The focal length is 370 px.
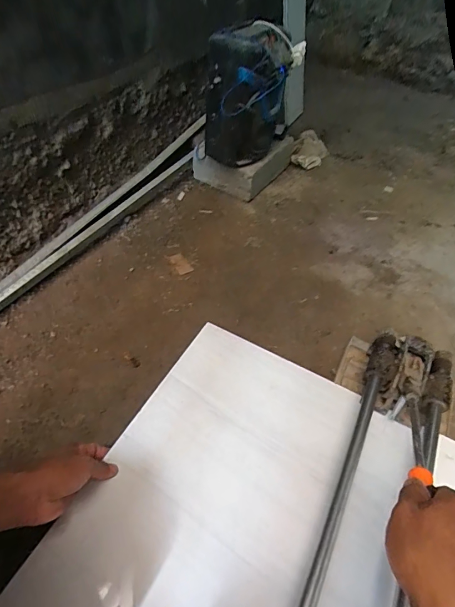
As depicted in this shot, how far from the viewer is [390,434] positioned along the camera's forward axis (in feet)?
1.992

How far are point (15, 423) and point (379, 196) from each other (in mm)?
1157

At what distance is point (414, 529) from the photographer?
27.8 centimetres

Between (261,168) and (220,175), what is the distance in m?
0.121

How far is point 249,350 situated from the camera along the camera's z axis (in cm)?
68.3

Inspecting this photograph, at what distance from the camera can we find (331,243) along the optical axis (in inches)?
39.84

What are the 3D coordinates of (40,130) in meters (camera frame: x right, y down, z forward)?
(-0.372, -0.344, 0.735)

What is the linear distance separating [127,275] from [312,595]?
0.688m

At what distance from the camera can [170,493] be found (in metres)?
0.522

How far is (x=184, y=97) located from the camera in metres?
1.141

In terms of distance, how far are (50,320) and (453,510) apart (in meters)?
0.722

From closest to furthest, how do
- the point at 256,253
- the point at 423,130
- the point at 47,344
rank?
the point at 47,344
the point at 256,253
the point at 423,130

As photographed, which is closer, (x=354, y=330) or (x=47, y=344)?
(x=47, y=344)

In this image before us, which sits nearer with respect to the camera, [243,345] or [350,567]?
[350,567]

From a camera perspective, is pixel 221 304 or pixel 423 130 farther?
pixel 423 130

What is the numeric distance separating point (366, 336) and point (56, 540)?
2.162 feet

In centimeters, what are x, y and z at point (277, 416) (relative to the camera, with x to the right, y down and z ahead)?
(8.2, 18.4, 60.1)

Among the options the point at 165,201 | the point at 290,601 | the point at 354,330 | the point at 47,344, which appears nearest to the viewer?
the point at 290,601

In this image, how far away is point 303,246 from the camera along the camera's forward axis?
1.001 m

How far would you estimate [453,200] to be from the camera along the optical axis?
120.3cm

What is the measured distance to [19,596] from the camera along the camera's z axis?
1.423 ft

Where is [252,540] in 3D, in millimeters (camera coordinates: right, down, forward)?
(33, 314, 490)

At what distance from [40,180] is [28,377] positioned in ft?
1.378
